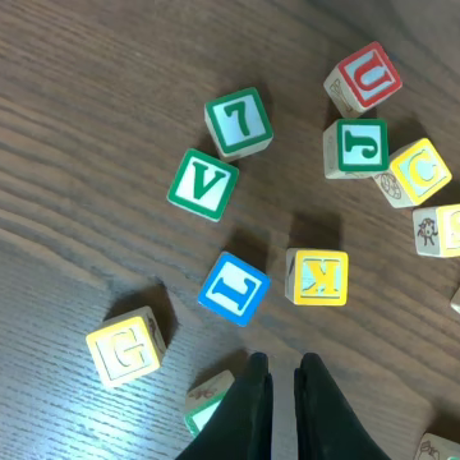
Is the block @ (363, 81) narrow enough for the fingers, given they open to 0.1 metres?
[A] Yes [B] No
[A]
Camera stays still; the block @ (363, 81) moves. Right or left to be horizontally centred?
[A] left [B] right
[A]
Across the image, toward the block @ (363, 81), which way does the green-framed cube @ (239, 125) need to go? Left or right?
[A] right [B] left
[A]
